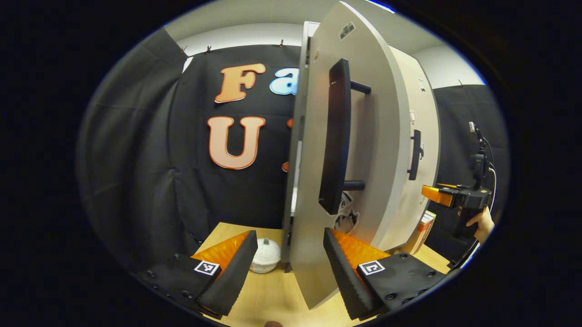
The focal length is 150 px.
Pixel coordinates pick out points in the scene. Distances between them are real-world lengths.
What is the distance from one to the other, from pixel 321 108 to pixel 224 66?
3.003ft

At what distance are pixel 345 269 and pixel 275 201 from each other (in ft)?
2.58

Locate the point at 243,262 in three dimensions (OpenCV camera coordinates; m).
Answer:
(-0.039, 0.092, 0.091)

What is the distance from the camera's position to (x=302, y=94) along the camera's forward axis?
1.112ft

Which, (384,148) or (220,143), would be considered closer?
(384,148)

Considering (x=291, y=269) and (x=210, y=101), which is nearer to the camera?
(x=291, y=269)

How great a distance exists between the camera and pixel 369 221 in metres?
0.12

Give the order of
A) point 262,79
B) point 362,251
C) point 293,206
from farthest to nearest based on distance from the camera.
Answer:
point 262,79 → point 293,206 → point 362,251

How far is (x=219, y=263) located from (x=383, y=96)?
210mm

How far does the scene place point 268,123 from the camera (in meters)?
0.74

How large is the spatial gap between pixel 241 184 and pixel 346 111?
789 millimetres

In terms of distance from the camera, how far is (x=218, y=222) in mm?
861

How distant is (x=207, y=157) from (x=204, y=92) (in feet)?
1.57

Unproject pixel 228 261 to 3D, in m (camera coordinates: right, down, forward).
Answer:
(-0.046, 0.080, 0.077)

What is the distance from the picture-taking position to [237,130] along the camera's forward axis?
0.74m

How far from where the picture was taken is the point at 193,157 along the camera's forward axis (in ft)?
2.44

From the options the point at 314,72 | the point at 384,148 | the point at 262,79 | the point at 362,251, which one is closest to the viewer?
the point at 362,251

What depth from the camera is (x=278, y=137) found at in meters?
0.75

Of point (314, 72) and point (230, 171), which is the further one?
point (230, 171)

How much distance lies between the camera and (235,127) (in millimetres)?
739

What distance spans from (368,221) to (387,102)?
0.13 metres

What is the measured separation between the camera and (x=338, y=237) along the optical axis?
0.12 meters

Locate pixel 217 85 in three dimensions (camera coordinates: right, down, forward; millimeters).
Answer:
(-459, -571, 695)
